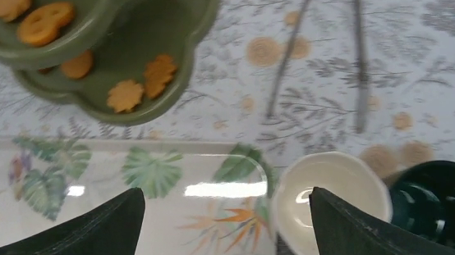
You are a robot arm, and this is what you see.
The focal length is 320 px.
fingers to the white mug near (351,184) forward along the gripper's pointing direction (m) = 0.058
the green mug near (438,203) ahead of fingertips along the gripper's pointing direction (m) = 0.085
the white mug near (351,184) side-to-side offset relative to the gripper (m) = 0.093 right
required lateral move for the green mug near (438,203) = right
